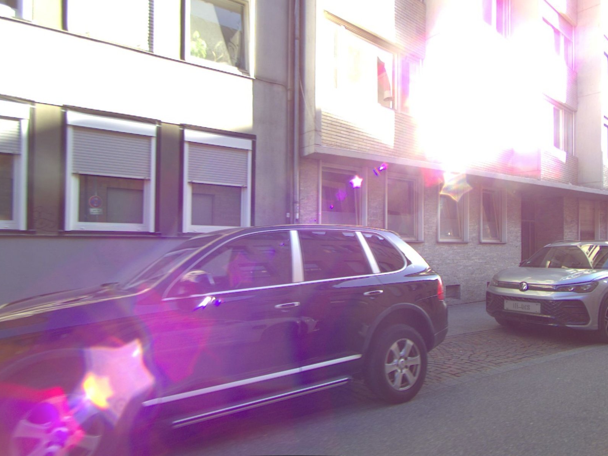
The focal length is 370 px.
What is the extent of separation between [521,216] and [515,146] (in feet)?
10.9

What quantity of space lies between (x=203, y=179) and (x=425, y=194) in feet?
17.8

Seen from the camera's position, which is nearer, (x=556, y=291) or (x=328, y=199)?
(x=556, y=291)

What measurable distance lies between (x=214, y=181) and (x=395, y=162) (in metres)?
3.83

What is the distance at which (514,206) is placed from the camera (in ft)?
37.1

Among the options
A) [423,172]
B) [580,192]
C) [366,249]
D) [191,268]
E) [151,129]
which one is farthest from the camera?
[580,192]

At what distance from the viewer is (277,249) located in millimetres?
3267

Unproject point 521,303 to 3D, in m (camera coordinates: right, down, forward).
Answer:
(3.67, 1.23, 6.38)

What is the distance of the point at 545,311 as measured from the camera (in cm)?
608

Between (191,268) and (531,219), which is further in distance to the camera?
(531,219)

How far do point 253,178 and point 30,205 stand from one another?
325 centimetres

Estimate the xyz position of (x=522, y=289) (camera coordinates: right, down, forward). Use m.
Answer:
(3.67, 1.00, 6.35)

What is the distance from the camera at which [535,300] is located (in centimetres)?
622

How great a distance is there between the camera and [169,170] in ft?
18.9

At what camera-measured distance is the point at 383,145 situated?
816 centimetres

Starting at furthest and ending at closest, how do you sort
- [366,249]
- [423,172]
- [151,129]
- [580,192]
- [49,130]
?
[580,192] → [423,172] → [151,129] → [49,130] → [366,249]

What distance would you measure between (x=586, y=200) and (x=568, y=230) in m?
1.73

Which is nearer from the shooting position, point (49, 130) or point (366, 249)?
point (366, 249)

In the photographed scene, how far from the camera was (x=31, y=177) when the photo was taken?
4886 millimetres

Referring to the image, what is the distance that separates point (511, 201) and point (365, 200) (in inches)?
228

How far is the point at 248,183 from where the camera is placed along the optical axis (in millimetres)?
6518

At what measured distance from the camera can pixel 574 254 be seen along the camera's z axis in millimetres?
8026

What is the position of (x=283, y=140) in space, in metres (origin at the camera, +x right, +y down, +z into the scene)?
(-0.38, -1.54, 6.88)
